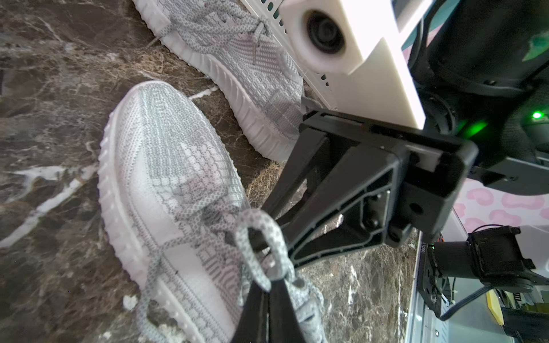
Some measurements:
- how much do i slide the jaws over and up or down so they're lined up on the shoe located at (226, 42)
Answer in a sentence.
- Correction is 35 millimetres to the left and 106 millimetres up.
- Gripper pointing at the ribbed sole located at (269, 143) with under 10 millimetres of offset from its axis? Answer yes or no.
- no
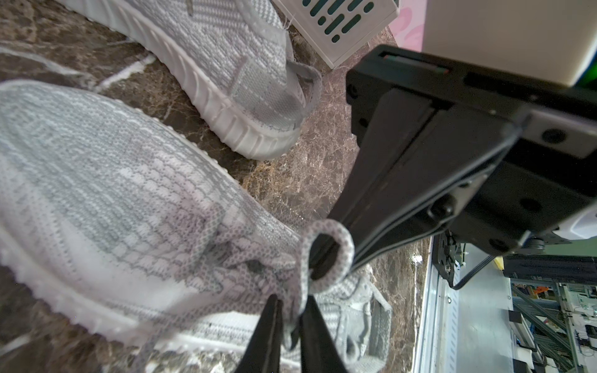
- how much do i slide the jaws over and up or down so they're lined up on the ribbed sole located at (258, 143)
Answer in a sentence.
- Correction is 24 millimetres to the left and 46 millimetres up.
